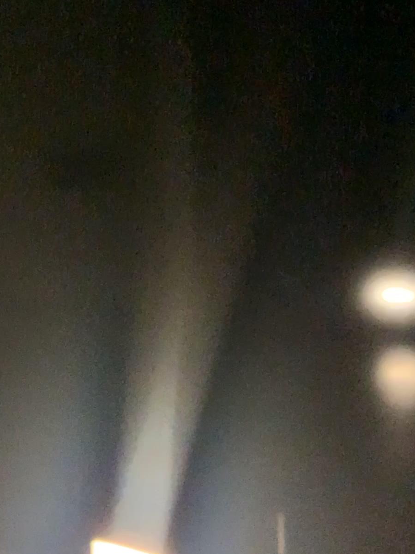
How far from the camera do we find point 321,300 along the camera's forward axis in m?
1.85

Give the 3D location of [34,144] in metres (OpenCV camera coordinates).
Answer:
(-0.51, -0.39, 2.18)

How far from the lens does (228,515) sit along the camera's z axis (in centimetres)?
211

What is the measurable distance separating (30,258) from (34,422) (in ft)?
1.75

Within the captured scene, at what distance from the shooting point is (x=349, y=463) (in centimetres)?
190

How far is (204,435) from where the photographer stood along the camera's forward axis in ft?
6.87

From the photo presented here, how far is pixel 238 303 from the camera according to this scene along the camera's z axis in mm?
1963

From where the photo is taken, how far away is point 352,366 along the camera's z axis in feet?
6.04

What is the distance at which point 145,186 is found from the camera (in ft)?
6.63

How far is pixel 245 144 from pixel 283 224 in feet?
0.72

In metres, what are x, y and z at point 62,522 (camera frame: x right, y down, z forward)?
(-0.48, 0.81, 2.44)

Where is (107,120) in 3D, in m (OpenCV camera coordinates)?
(-0.28, -0.43, 2.04)

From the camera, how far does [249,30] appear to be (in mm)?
1811

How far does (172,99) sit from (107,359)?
2.58ft

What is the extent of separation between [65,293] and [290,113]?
34.4 inches

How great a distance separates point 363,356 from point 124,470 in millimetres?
864

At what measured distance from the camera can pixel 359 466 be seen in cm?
189
